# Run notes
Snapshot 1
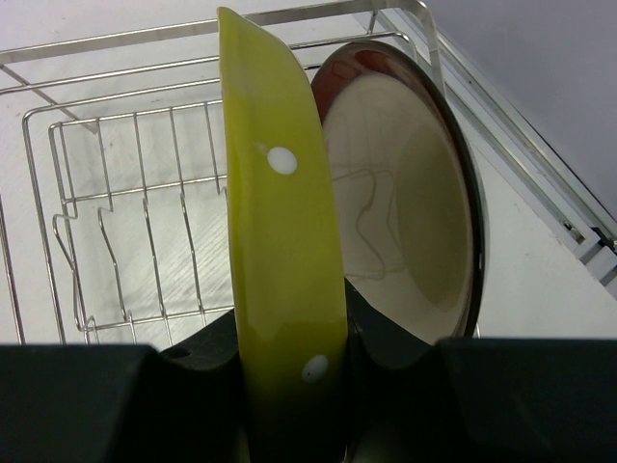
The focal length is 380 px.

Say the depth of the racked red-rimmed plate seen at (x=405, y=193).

0.190 m.

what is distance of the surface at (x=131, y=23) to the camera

0.330 m.

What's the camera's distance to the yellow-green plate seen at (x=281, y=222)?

0.082 m.

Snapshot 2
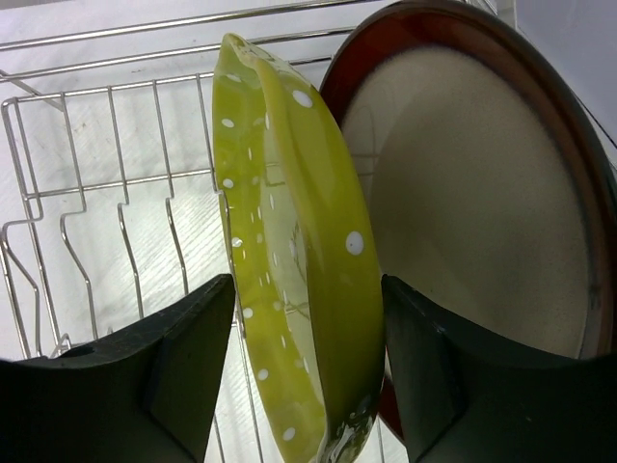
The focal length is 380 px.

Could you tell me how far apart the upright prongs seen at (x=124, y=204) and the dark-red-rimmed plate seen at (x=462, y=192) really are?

0.237 m.

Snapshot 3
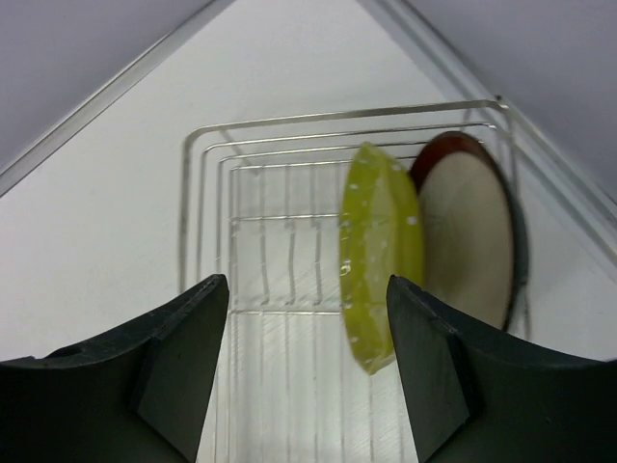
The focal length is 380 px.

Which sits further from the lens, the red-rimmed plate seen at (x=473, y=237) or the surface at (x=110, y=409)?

The red-rimmed plate seen at (x=473, y=237).

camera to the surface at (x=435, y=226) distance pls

0.342 m.

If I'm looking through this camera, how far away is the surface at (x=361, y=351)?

0.343 m.

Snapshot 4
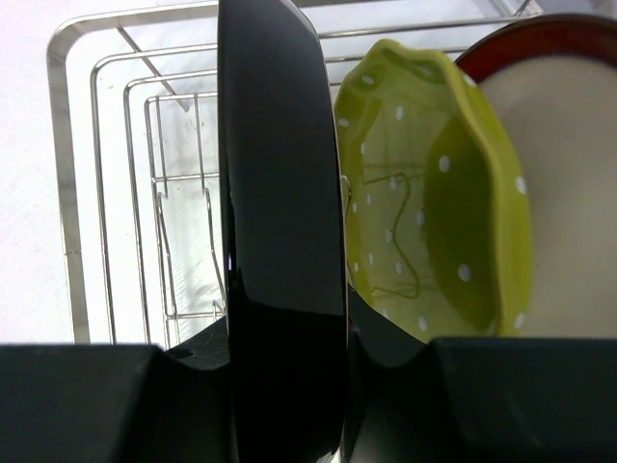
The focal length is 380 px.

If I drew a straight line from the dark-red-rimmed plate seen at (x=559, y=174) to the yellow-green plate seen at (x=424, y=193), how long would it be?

0.061 m.

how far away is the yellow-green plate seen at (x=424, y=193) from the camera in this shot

0.181 m.

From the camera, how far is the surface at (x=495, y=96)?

0.204 m.

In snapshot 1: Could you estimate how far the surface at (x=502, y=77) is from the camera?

0.352 m.

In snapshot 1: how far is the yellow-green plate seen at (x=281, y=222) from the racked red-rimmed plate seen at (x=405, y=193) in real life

0.122 m.

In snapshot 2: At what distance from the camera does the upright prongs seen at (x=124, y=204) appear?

0.280 m.

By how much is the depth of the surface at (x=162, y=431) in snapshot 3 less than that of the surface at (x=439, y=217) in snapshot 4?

0.084 m.

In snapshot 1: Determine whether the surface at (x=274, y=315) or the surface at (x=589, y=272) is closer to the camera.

The surface at (x=274, y=315).

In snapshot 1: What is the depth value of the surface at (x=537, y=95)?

0.335 m.

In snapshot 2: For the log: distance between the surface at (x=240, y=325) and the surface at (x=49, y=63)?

0.234 m.

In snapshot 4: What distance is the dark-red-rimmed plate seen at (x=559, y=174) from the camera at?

0.173 m.

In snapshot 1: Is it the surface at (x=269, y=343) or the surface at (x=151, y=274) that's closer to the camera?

The surface at (x=269, y=343).

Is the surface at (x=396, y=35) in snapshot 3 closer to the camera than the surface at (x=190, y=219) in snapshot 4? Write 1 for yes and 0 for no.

0

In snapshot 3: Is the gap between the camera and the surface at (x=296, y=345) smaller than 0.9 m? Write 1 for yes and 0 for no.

1

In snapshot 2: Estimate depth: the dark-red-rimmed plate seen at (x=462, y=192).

0.140 m.

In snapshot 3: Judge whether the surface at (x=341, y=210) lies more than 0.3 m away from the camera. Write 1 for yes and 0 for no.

1

